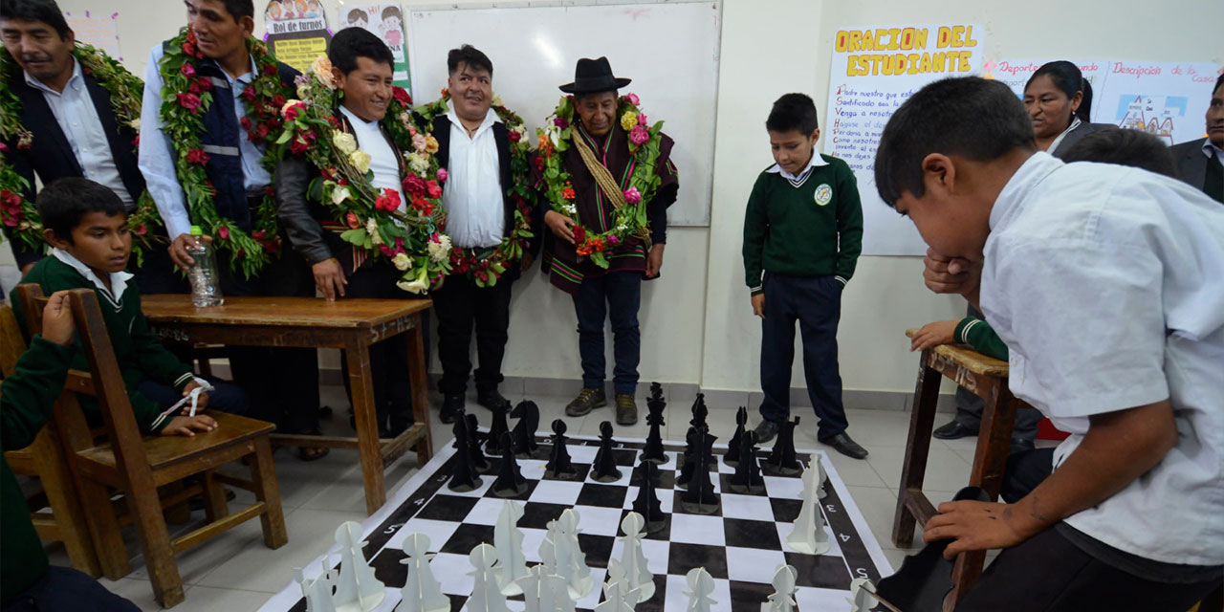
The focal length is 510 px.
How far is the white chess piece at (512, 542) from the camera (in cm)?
130.3
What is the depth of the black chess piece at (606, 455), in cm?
194.0
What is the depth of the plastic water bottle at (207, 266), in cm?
185.1
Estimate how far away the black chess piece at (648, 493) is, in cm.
162.6
